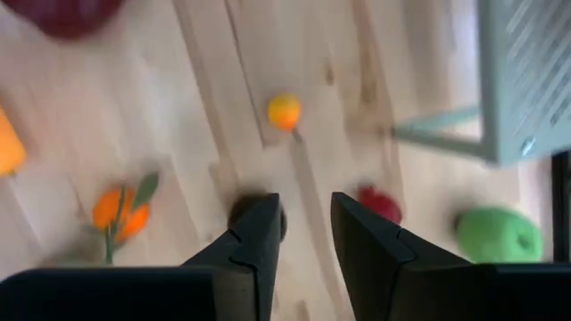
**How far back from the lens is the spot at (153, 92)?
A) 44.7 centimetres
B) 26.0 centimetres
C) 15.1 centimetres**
B)

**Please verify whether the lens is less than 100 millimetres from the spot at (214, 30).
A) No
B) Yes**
A)

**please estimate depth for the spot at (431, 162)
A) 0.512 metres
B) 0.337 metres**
B)

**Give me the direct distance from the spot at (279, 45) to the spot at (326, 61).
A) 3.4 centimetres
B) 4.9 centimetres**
B)

